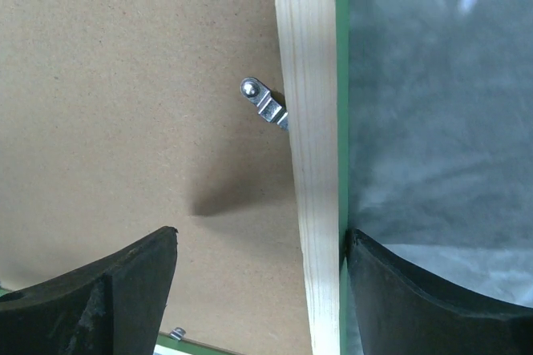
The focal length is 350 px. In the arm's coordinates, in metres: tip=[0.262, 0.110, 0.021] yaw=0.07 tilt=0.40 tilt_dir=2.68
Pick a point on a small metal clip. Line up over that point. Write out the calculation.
Small metal clip: pixel (272, 111)
Going straight down, the gripper lands at: (270, 216)
Gap right in the image ≈ 0.002 m
Gap up in the image ≈ 0.052 m
Image right, in the arm's axes = (cos(yaw), sin(yaw)) = (cos(0.07), sin(0.07)) = (0.998, 0.070)
Image up, in the arm's axes = (-sin(yaw), cos(yaw)) = (-0.070, 0.998)
Move = gap right · image right + gap up · image up = 0.002 · (0.998, 0.070) + 0.052 · (-0.070, 0.998) = (-0.002, 0.052) m
Goal = tip + move = (0.262, 0.110) + (-0.002, 0.052) = (0.260, 0.162) m
Length of the move = √((-0.002)² + 0.052²) = 0.052 m
Lined up already (within 0.02 m)? 0.052 ≥ 0.02, so no
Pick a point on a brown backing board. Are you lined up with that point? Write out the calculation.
Brown backing board: pixel (100, 139)
Going straight down, the gripper lands at: (270, 216)
Gap right in the image ≈ -0.084 m
Gap up in the image ≈ 0.025 m
Image right, in the arm's axes = (cos(yaw), sin(yaw)) = (cos(0.07), sin(0.07)) = (0.998, 0.070)
Image up, in the arm's axes = (-sin(yaw), cos(yaw)) = (-0.070, 0.998)
Move = gap right · image right + gap up · image up = -0.084 · (0.998, 0.070) + 0.025 · (-0.070, 0.998) = (-0.086, 0.019) m
Goal = tip + move = (0.262, 0.110) + (-0.086, 0.019) = (0.176, 0.129) m
Length of the move = √((-0.086)² + 0.019²) = 0.088 m
Lined up (within 0.02 m)? 0.088 ≥ 0.02, so no
